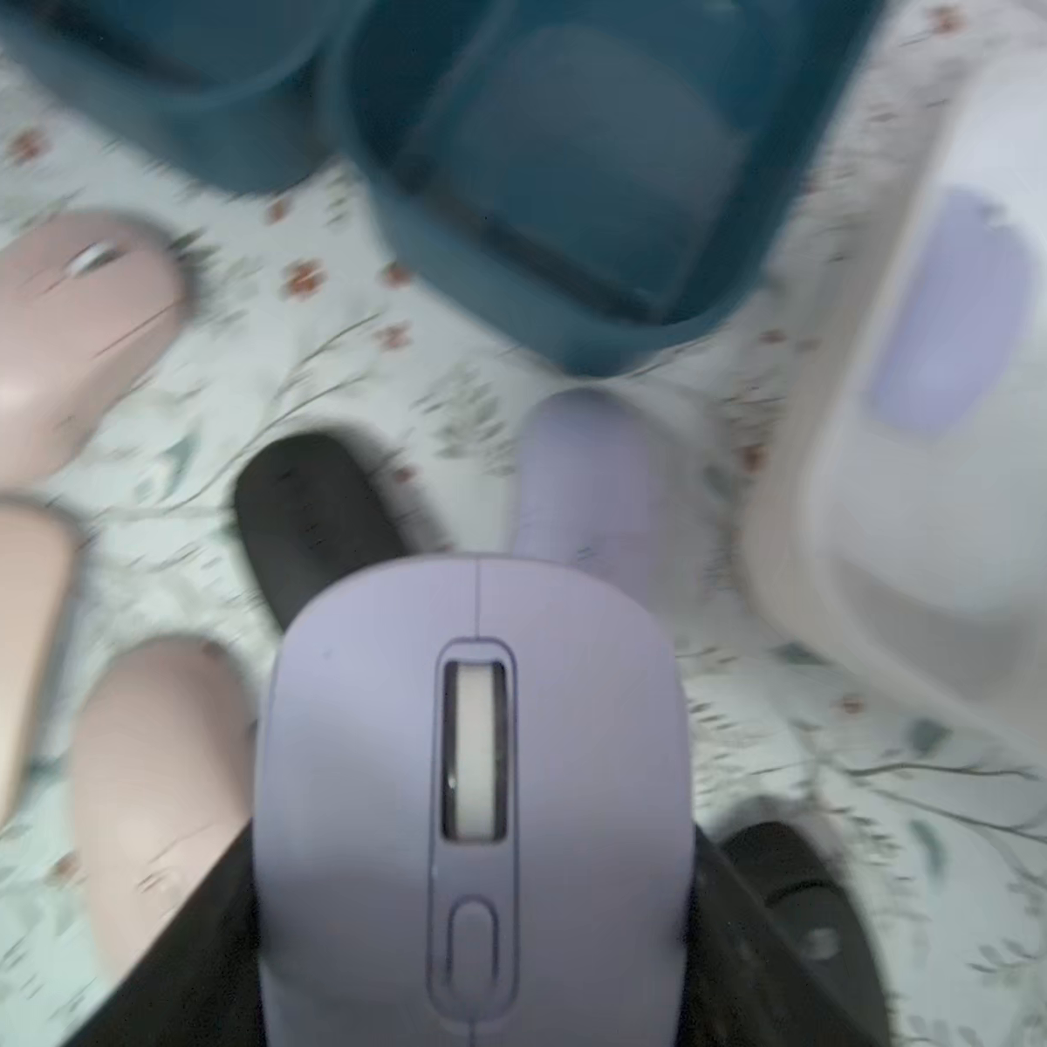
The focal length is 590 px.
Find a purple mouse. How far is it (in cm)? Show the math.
Pixel: (472, 725)
Edge pixels: (256, 801), (691, 801)
Size in the image = 691 − 256 = 435 px
Physical size ≈ 5.1 cm
Depth = focal length × physical size ÷ size in the image = 590 × 5.1 ÷ 435 = 6.9 cm
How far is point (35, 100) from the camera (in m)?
0.26
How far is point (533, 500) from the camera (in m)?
0.24
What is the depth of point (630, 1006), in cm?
6.5
